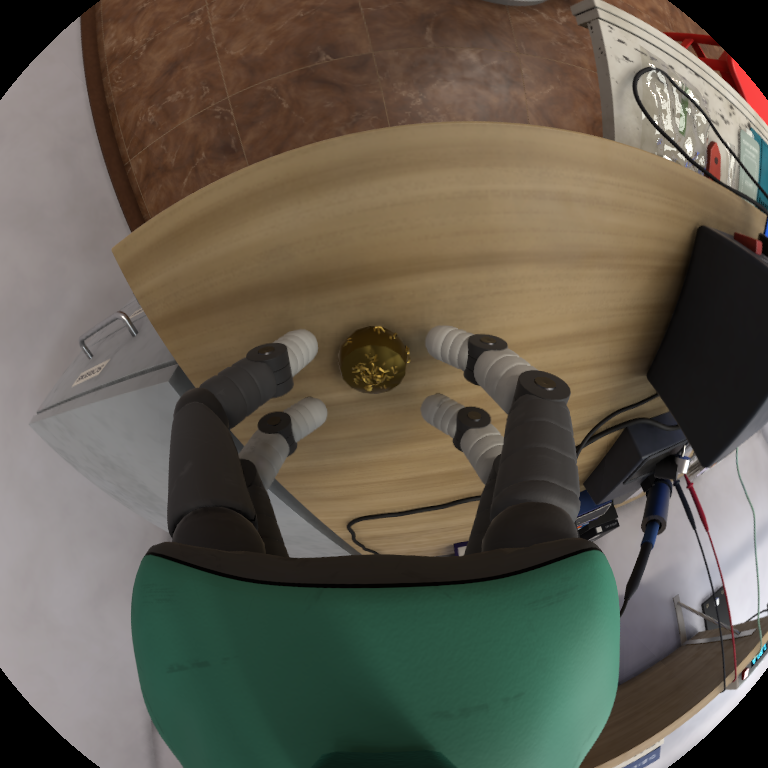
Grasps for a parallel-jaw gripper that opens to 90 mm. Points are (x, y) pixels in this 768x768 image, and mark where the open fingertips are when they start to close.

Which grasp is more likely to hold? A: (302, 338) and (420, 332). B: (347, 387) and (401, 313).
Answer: B

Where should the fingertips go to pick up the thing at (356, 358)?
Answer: [[316, 355], [429, 354]]

